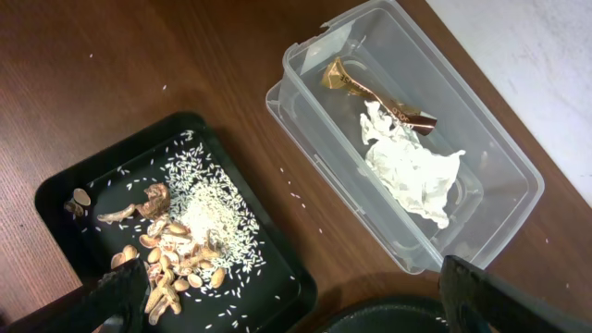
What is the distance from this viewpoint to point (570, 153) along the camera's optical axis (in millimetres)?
493

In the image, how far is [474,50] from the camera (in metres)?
0.527

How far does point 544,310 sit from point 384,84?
438 mm

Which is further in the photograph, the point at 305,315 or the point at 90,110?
the point at 90,110

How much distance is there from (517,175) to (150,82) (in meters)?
0.488

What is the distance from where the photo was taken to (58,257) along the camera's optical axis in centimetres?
31.8

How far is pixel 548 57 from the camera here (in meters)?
0.446

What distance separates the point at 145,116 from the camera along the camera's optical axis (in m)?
0.376

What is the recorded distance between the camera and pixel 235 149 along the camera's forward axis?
392 mm

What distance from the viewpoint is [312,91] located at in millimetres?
431

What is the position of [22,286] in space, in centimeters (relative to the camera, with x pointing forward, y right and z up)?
(30.5, -28.1, -12.1)

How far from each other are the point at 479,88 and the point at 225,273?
51.0 cm

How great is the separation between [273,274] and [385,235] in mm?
157

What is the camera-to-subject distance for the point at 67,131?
1.153 ft

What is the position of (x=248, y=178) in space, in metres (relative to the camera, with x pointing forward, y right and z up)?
(0.387, -0.062, -0.013)

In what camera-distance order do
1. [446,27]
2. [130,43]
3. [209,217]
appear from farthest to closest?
[446,27] → [130,43] → [209,217]

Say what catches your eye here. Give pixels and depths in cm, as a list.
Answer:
- shallow black rectangular tray (55, 194): 31.5 cm

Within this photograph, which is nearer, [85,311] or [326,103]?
[85,311]
